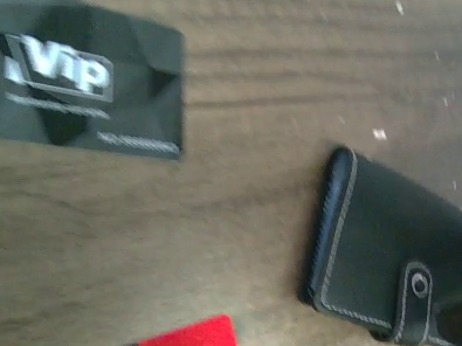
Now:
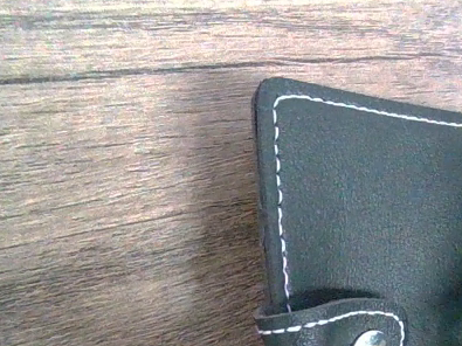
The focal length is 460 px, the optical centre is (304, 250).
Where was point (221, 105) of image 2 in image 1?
[300, 120]
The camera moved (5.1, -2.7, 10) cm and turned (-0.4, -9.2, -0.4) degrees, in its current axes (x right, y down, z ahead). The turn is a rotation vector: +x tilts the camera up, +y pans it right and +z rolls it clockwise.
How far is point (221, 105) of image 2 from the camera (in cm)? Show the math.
Same point in image 1: (300, 120)
Lens distortion: small
With the camera's turn undone = (300, 120) rotated by (0.4, 9.2, 0.4) degrees = (375, 115)
Shift in x = 375 − 221 = 154 px
Pixels from centre = 375 − 304 = 71 px
Depth = (focal length × move right − pixels from centre × move ahead) ÷ shift = (460 × 5.1 − 71 × 10) ÷ 154 = (2346 − 710) ÷ 154 = 1636 ÷ 154 = 10.6 cm
